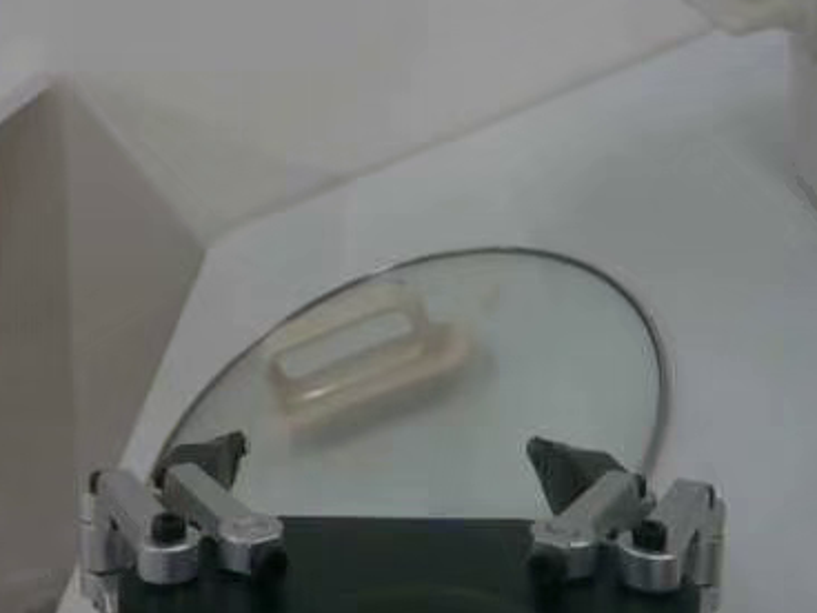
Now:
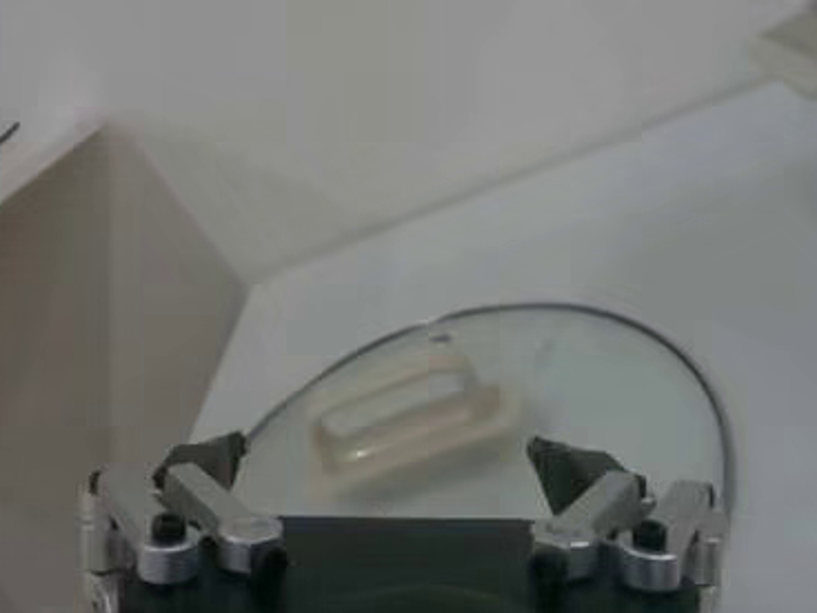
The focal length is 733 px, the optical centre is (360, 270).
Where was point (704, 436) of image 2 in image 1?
[642, 365]
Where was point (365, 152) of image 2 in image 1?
[319, 107]
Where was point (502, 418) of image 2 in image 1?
[453, 356]
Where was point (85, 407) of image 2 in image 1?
[46, 371]
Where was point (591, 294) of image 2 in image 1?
[539, 238]
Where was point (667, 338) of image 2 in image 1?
[610, 276]
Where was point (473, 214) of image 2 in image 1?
[427, 166]
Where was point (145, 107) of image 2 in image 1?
[95, 65]
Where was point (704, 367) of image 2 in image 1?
[644, 302]
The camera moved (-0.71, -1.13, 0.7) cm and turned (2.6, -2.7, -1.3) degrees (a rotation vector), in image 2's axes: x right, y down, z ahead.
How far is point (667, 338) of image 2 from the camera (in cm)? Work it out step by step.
Same point in image 1: (610, 276)
Lens distortion: small
With the camera's turn undone = (610, 276) rotated by (-2.6, 2.7, 1.3) degrees = (649, 316)
Disparity in y = 316 - 338 = -22 px
Pixels from centre = 316 - 270 = 46 px
Depth = (focal length · move down - pixels from centre · move ahead) / disparity = (733 · (-1.13) - 46 · 0.7) / (-22) = (-828.29 - 32.2) / (-22) = -860.49 / (-22) = 39.1 cm
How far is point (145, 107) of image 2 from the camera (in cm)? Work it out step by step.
Same point in image 1: (95, 65)
Lens distortion: small
With the camera's turn undone = (95, 65) rotated by (-2.6, 2.7, 1.3) degrees = (140, 98)
Disparity in y = 98 - 107 = -9 px, too small to triangulate
Depth by eye ≈ 64.7 cm
